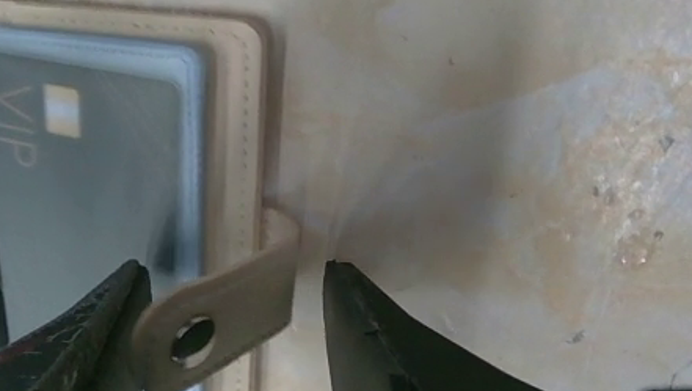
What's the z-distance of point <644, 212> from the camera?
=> About 136mm.
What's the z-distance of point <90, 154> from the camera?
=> About 143mm.
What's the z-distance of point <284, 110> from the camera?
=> About 142mm.
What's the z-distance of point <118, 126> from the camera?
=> About 139mm.
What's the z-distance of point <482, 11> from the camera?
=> About 128mm.
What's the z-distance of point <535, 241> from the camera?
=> About 142mm.
